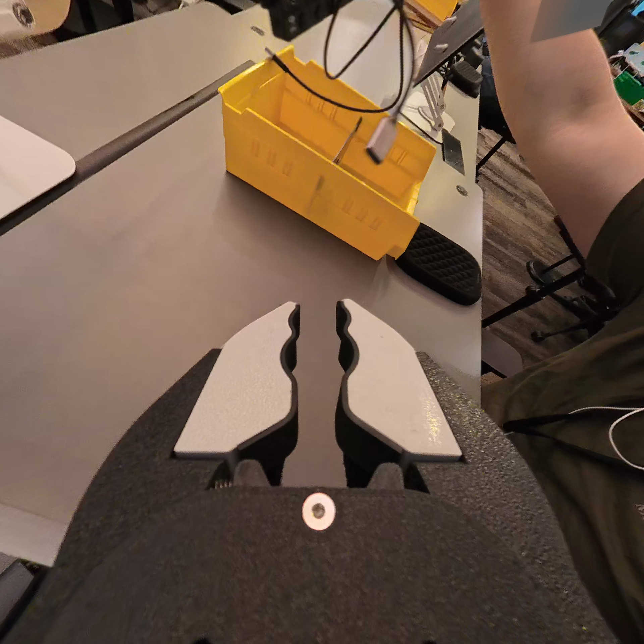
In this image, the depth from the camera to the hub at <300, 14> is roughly 253 mm.
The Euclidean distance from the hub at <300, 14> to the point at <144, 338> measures 340 mm.
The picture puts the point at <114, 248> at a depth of 288 mm.
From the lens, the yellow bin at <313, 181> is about 354 mm away.
